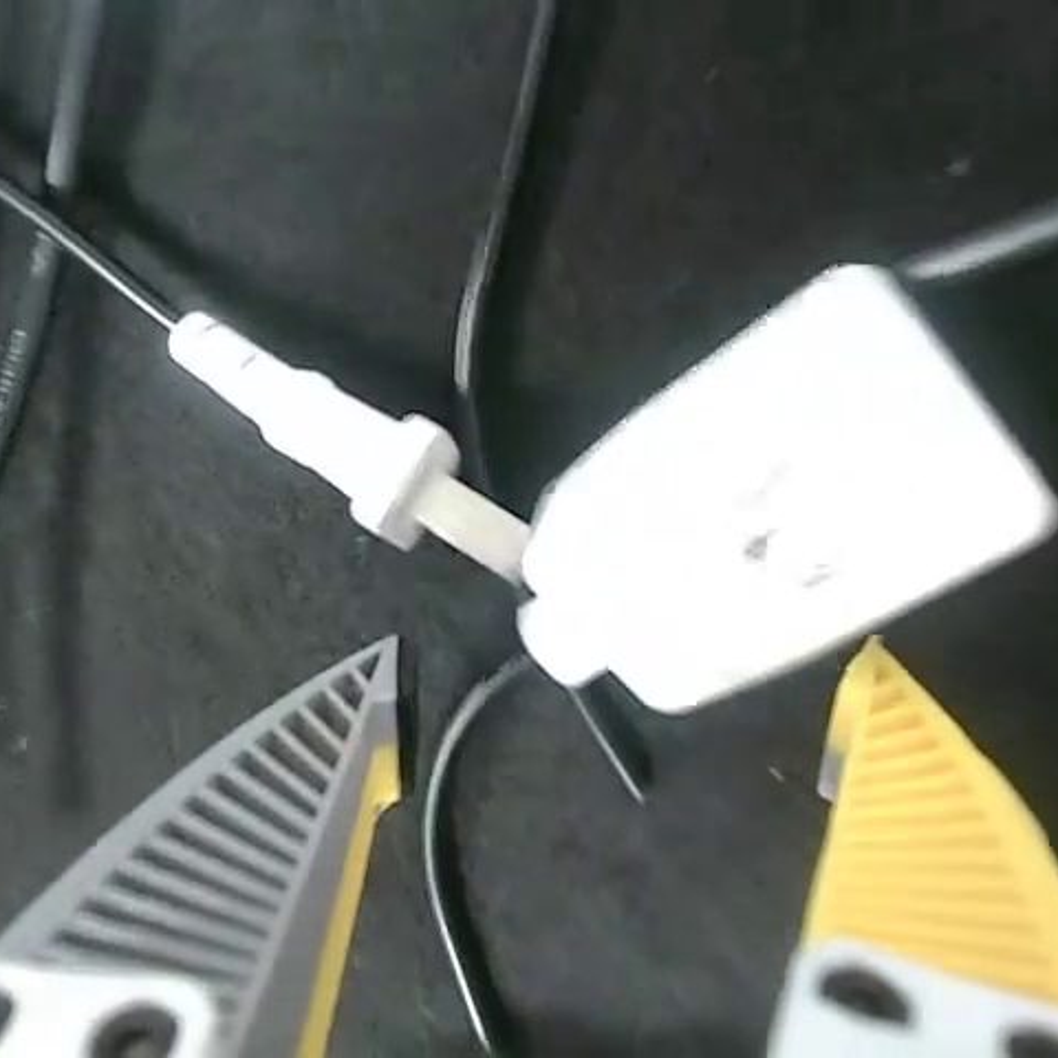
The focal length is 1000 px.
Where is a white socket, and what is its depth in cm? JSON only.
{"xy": [794, 519], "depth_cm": 10.0}
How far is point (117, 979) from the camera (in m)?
0.074
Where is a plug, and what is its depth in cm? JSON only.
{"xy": [364, 441], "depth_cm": 12.0}
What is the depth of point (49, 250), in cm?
14.8
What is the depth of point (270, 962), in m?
0.080
